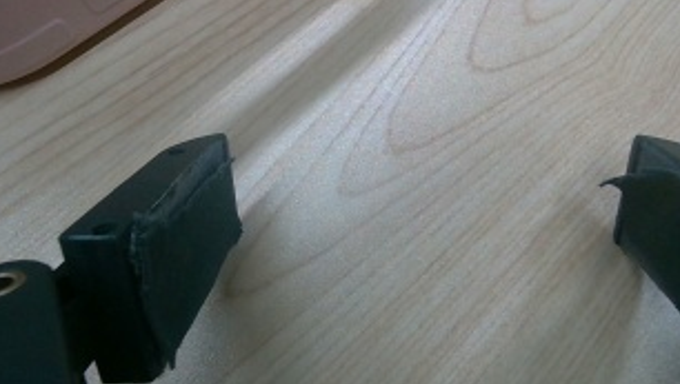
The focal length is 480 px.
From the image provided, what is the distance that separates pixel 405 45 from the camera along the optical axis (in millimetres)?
120

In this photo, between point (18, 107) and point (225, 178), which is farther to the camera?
point (18, 107)

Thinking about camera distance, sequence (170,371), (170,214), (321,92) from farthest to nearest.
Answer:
(321,92) → (170,371) → (170,214)

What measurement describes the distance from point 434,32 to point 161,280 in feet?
0.29

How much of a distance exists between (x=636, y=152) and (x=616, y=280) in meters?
0.03

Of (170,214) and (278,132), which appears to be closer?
(170,214)

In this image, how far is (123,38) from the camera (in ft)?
0.42

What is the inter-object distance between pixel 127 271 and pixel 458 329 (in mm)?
60

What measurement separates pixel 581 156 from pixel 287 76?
7.2cm

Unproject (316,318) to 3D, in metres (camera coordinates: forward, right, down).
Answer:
(0.097, -0.004, 0.025)

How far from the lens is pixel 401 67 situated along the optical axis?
0.12 m

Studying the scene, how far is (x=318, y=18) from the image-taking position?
4.97 inches

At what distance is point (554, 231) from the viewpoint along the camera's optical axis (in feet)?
0.33

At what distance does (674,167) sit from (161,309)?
8.0 cm

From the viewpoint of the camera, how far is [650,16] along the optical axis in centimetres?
11.8

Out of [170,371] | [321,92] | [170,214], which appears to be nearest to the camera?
[170,214]

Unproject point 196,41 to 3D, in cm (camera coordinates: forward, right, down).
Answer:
(12.7, -3.6, -3.9)

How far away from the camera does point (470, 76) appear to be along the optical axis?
0.379ft

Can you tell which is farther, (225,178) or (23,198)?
(23,198)

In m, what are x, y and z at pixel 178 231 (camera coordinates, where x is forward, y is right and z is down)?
(0.074, -0.023, 0.006)

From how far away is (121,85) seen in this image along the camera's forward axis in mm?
123

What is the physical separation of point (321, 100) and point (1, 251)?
75mm

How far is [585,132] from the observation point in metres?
0.11
